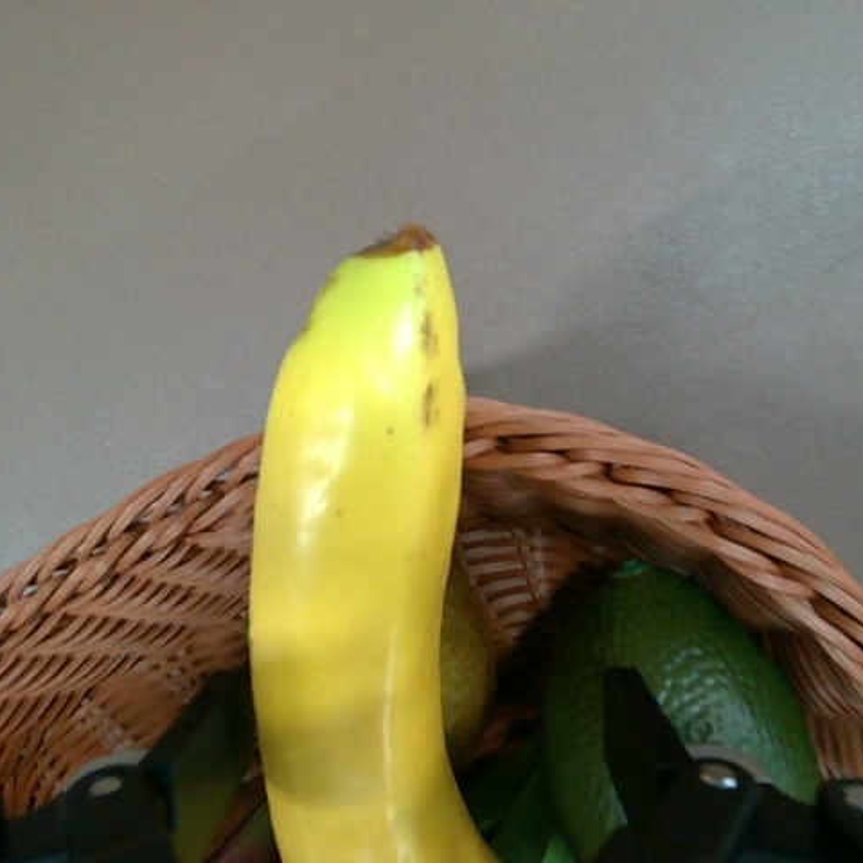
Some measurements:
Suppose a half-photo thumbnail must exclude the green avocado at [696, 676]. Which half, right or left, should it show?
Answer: Left.
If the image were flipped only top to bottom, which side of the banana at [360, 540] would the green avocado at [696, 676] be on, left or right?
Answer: Right.
